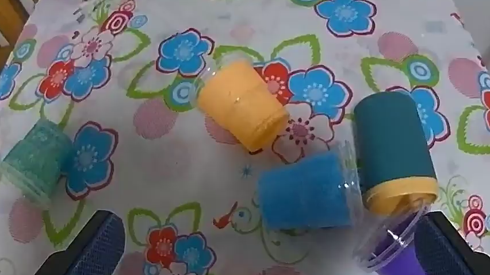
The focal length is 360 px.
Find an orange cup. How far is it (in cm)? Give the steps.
Position in the image: (234, 96)
Opposite edges: (221, 126), (261, 79)
Size in pixels = √((261 - 221)² + (126 - 79)²) = 62 px
True size ≈ 5.9 cm
Depth = focal length × true size / size in pixels = 360 × 5.9 / 62 = 34.3 cm
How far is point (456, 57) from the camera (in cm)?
41.2
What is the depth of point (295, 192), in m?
0.28
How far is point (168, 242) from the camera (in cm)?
31.1
